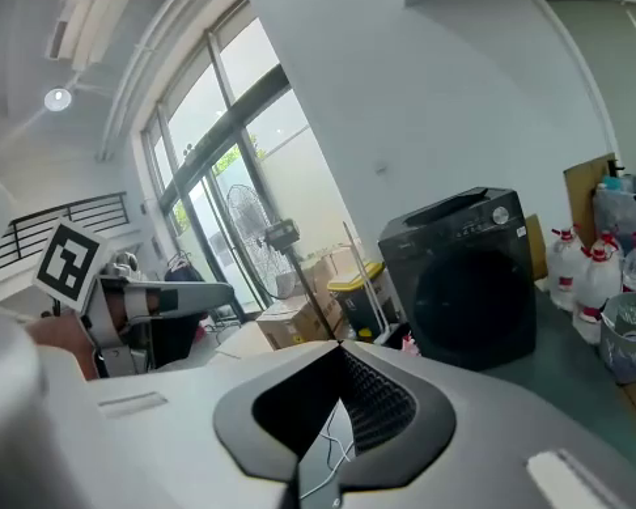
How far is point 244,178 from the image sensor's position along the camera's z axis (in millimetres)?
2317

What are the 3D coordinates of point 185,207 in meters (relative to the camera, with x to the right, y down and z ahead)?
(-2.186, -0.744, 2.938)

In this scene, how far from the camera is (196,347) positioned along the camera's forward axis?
9.944 feet

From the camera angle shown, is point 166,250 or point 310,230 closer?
point 310,230

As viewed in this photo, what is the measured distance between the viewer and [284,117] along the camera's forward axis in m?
1.833

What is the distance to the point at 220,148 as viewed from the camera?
2324 mm

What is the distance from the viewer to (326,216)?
1.962 meters

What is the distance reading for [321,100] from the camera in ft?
4.336

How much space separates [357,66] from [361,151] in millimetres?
682

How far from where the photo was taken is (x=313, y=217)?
80.53 inches

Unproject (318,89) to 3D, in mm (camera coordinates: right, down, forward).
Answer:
(-30, -1308, 1298)

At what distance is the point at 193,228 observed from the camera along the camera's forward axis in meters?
2.980

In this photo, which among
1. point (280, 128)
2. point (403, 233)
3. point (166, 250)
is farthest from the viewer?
point (166, 250)

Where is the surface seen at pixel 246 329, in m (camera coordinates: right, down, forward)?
(-1.052, 1.084, 2.770)

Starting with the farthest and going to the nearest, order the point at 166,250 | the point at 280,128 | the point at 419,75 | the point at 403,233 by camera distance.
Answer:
the point at 166,250
the point at 280,128
the point at 419,75
the point at 403,233

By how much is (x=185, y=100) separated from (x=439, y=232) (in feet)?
12.896

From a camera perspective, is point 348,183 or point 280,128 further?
point 280,128

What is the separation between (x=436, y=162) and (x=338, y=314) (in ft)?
4.999

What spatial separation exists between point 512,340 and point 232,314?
3639 mm

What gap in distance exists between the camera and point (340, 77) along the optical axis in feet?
3.920

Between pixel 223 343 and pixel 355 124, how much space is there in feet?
10.272

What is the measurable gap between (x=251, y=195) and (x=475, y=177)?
2272mm
